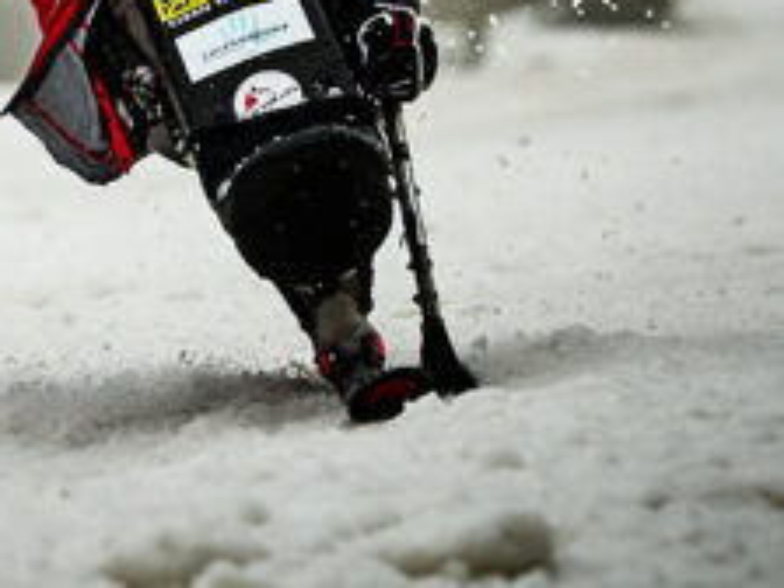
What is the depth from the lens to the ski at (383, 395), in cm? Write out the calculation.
Edges: (350, 420), (425, 370)
Actual size across the line of sight ≈ 11.0 cm
Size in the image = sqrt((425 - 350)^2 + (420 - 370)^2) = 90 px
Focal length ≈ 7050 px
Depth = focal length * actual size / size in the image = 7050 * 11.0 / 90 = 861.7 cm
